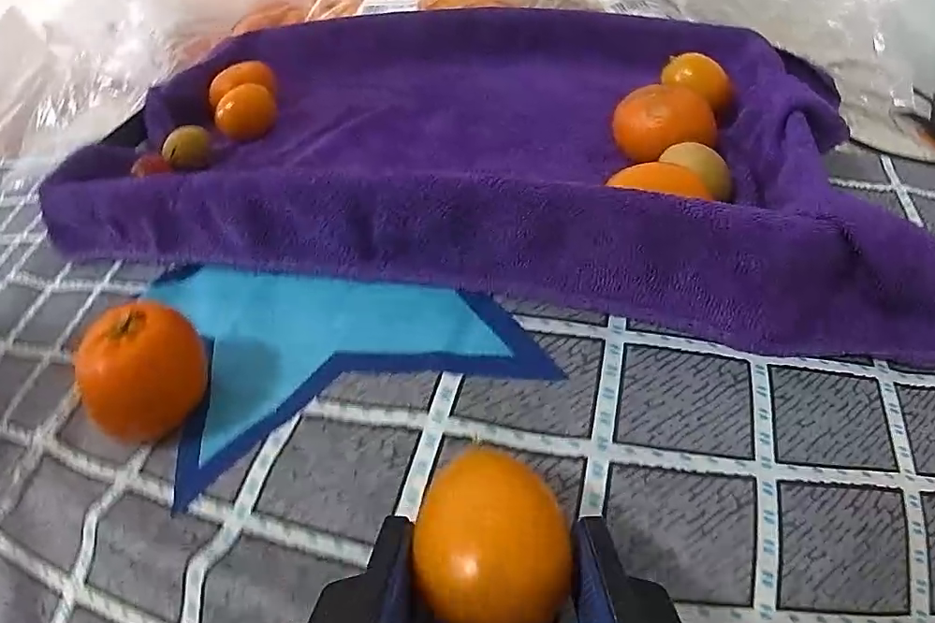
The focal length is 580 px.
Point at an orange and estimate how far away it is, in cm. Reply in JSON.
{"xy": [491, 555], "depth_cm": 10.0}
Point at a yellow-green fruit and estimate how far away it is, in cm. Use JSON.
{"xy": [700, 158], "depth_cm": 17.6}
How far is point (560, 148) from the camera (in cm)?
22.7
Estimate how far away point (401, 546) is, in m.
0.11
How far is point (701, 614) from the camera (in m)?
0.11
